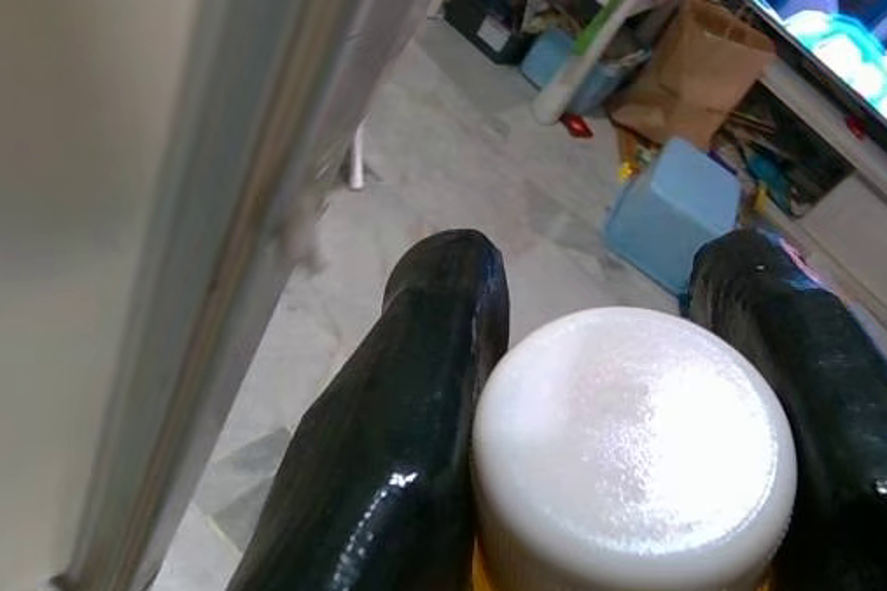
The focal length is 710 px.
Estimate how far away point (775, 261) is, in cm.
8.6
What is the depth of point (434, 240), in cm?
9.2
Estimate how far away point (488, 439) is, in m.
0.063
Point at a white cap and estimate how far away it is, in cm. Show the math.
Location: (634, 455)
Opposite edges: (476, 475), (795, 475)
Span in the image = 795 − 476 = 319 px
Real span ≈ 2.8 cm
Distance from the camera = focal length × real span ÷ span in the image = 710 × 2.8 ÷ 319 = 6.2 cm
